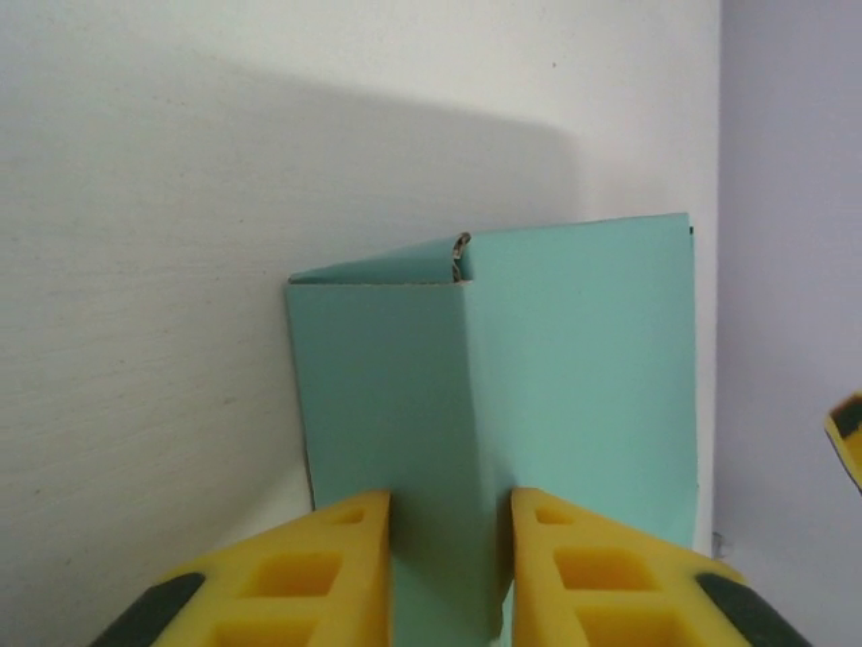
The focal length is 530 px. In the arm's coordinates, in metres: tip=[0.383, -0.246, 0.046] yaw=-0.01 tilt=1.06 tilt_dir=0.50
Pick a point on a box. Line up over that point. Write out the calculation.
Box: pixel (579, 365)
Spot straight below the gripper: (433, 518)
Error right in the image ≈ 0.034 m
Error up in the image ≈ 0.025 m
Image right, in the arm's axes = (cos(yaw), sin(yaw)) = (cos(-0.01), sin(-0.01)) = (1.000, -0.010)
Image up, in the arm's axes = (-sin(yaw), cos(yaw)) = (0.010, 1.000)
Move = error right × image right + error up × image up = 0.034 × (1.000, -0.010) + 0.025 × (0.010, 1.000) = (0.034, 0.025) m
Target = tip + move = (0.383, -0.246) + (0.034, 0.025) = (0.417, -0.221) m
Length of the move = √(0.034² + 0.025²) = 0.042 m
Lined up before moving (within 0.02 m)? 0.042 ≥ 0.02, so no
